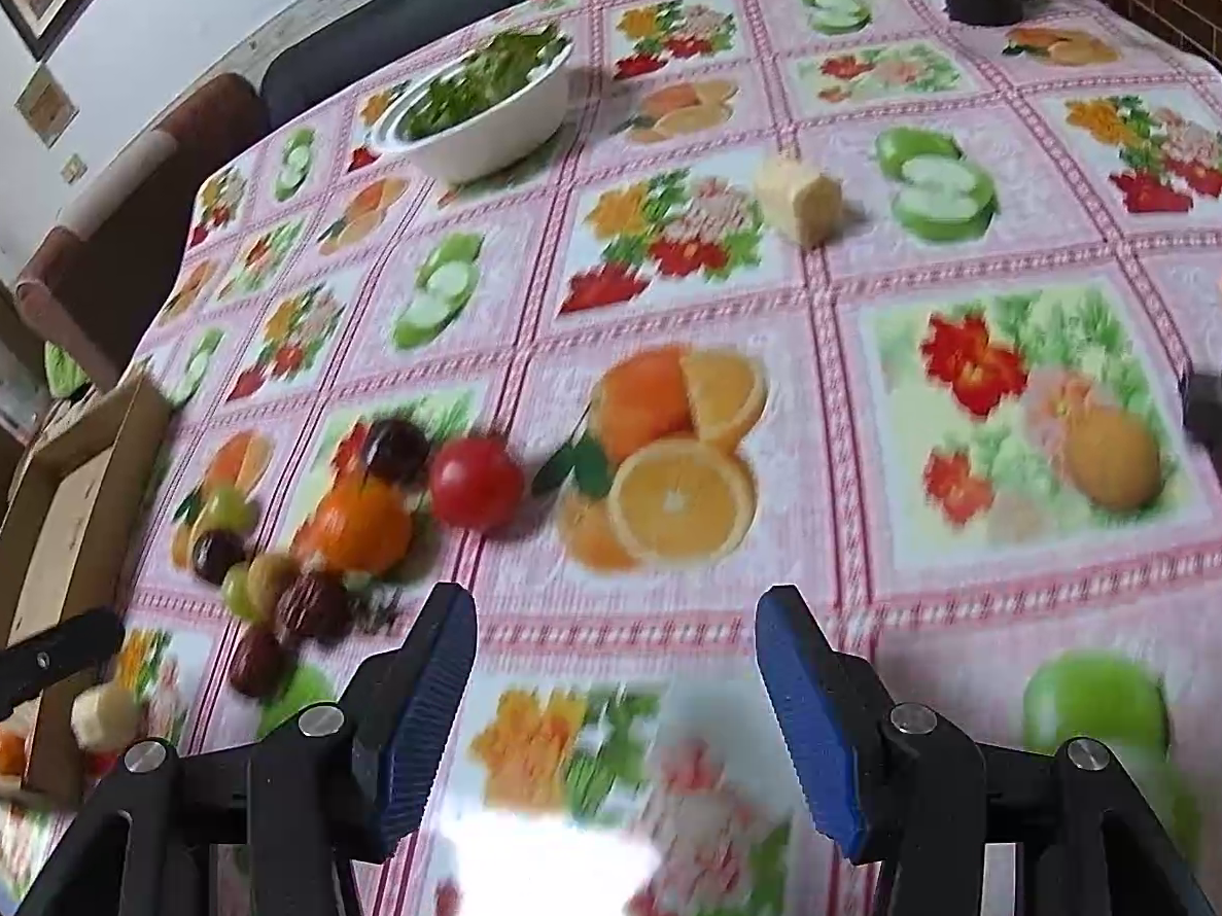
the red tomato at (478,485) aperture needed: 32 mm
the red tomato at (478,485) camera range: 198 mm
